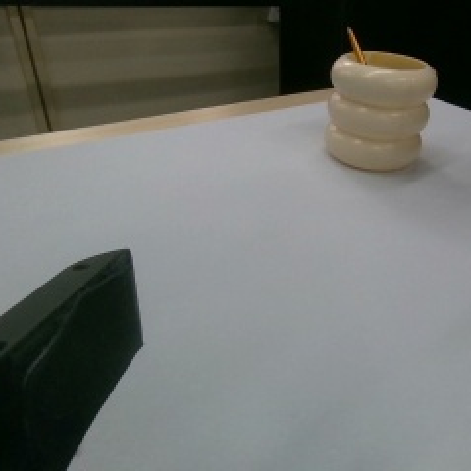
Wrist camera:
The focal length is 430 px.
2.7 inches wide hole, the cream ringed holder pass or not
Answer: no
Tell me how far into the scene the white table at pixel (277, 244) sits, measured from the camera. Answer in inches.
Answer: 12.3 inches
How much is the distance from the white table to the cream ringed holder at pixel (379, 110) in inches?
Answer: 6.8 inches
